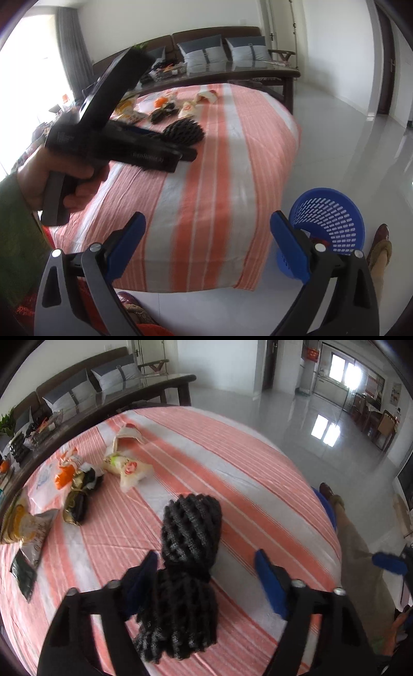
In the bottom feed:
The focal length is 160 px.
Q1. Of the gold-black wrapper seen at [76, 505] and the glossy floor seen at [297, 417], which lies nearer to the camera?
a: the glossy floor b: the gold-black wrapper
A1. b

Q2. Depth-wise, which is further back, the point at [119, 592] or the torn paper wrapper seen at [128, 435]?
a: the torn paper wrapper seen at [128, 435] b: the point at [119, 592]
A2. a

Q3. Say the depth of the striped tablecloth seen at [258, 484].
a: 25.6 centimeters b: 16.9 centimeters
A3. b

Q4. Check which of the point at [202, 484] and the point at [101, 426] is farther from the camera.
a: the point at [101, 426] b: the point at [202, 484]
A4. a

